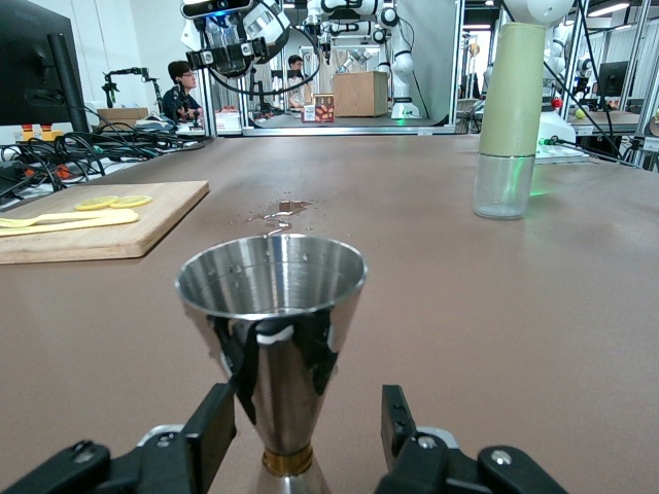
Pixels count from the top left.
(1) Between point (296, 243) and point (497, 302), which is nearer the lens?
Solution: point (296, 243)
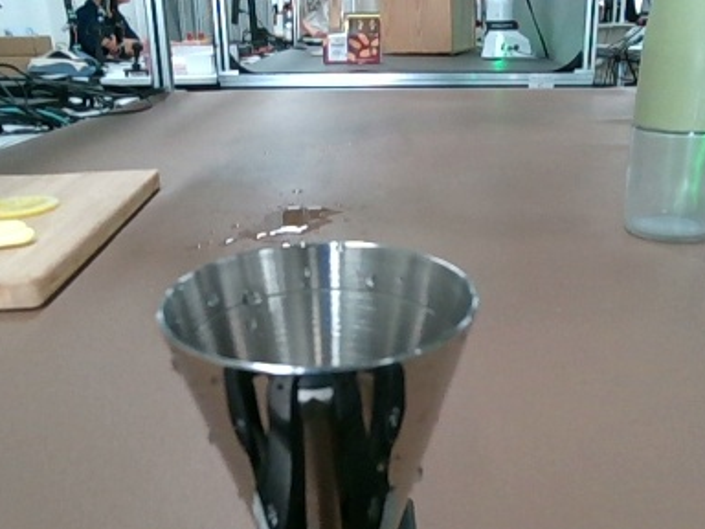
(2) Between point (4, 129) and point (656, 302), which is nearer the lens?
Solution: point (656, 302)
